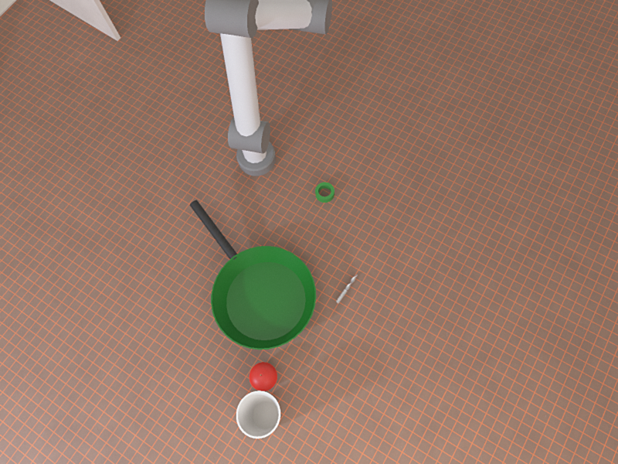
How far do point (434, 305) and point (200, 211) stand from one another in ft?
1.929

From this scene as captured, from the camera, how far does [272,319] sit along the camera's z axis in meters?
1.156

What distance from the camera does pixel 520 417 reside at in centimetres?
105.4

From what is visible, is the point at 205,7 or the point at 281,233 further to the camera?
the point at 281,233

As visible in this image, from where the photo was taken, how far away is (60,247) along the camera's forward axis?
4.126 feet

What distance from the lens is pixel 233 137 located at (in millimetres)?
1172

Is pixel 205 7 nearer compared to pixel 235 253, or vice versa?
pixel 205 7

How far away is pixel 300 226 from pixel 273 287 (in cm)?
16.6

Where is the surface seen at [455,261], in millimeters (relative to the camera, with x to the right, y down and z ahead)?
(345, 70, 1183)

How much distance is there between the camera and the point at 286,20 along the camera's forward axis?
3.316 ft

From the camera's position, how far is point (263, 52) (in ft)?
4.716

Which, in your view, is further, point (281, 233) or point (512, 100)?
point (512, 100)

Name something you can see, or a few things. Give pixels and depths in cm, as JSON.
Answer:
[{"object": "pan", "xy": [259, 292], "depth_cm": 118.1}]

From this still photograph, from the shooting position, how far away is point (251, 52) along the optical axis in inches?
39.62

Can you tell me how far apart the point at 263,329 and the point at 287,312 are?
0.227 ft

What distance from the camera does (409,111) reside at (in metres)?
1.338

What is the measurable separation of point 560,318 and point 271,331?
2.128 feet

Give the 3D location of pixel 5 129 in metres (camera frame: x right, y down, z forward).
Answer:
(-0.844, -0.285, 1.397)
